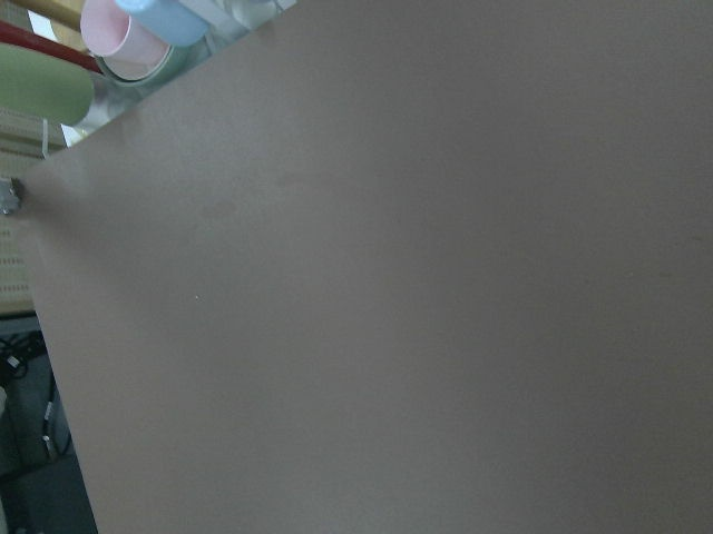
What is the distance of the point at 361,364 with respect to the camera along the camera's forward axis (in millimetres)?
464

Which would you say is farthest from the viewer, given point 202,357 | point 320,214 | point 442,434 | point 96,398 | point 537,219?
point 96,398

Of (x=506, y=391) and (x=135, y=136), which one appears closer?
(x=506, y=391)

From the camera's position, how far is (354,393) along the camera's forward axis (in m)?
0.467

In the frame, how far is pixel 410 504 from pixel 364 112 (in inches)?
13.58

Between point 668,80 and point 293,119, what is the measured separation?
30.4 cm

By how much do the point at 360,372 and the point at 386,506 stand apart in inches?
4.76

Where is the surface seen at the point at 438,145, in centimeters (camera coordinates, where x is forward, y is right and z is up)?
(43.2, 6.8, 10.4)

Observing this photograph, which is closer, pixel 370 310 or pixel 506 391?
pixel 506 391

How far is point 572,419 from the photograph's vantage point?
1.315ft

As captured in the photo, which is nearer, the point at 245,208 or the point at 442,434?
the point at 442,434

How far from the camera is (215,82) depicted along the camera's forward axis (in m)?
0.510

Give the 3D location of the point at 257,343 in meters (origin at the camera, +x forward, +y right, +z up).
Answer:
(0.502, -0.096, -0.071)

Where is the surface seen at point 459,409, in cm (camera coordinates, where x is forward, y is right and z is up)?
(43.2, 8.5, -11.7)

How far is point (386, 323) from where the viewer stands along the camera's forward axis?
45.4cm

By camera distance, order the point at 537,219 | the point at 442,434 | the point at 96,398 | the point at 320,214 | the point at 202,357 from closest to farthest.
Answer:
the point at 537,219 < the point at 442,434 < the point at 320,214 < the point at 202,357 < the point at 96,398

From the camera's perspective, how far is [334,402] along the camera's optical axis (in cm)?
47.4

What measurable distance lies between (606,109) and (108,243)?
50.1 cm

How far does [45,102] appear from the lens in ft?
1.825

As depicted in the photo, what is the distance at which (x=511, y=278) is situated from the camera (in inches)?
16.31

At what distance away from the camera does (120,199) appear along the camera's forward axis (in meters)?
0.559

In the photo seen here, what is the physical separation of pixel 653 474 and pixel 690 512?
0.113ft

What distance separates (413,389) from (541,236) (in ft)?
0.546
